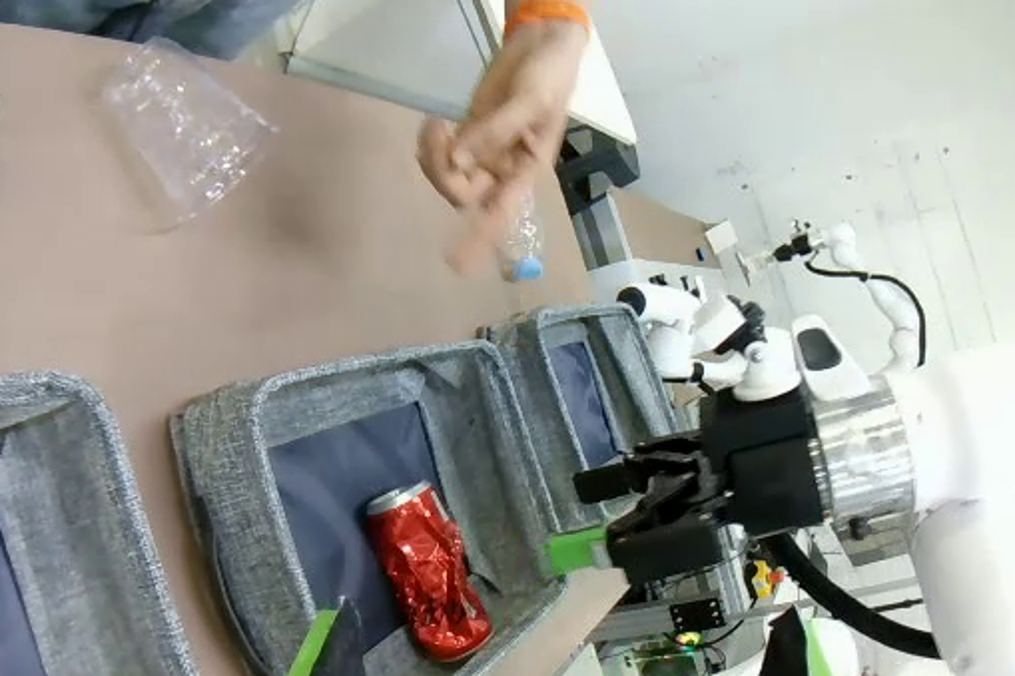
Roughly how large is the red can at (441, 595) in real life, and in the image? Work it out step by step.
True span ~ 13.1 cm
Endpoints: (394, 491), (469, 655)
Span in the image = sqrt((469 - 394)**2 + (655 - 491)**2) = 180 px
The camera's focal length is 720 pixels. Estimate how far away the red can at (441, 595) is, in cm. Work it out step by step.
Distance = focal length * true span / span in the image = 720 * 13.1 / 180 = 52.4 cm
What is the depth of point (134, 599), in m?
0.284
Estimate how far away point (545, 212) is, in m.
0.941
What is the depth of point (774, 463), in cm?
39.1
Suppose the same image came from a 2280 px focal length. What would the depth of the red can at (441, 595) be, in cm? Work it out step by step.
Distance = focal length * true span / span in the image = 2280 * 13.1 / 180 = 165.9 cm
